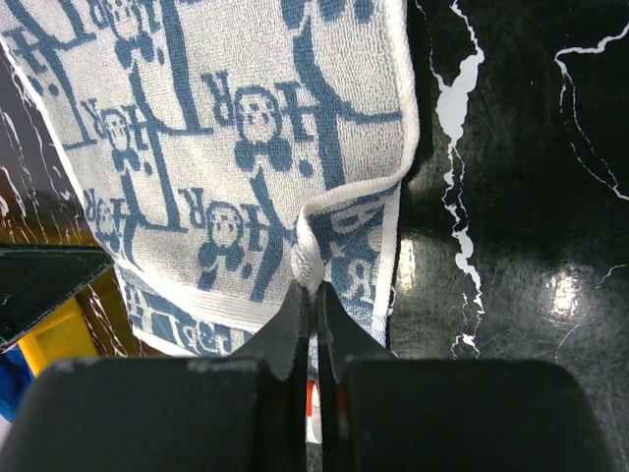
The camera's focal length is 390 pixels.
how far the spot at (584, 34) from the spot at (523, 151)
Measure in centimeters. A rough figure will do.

Close to 4 cm.

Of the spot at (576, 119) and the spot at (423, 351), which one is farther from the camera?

The spot at (423, 351) is deeper.

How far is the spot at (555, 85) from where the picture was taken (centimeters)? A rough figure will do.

It's 11 cm away.

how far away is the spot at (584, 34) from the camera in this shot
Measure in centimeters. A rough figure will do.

About 11 cm from the camera.

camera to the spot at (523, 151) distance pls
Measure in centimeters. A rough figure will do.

Its depth is about 13 cm.

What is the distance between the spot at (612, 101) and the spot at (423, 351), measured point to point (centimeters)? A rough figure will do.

I get 12 cm.

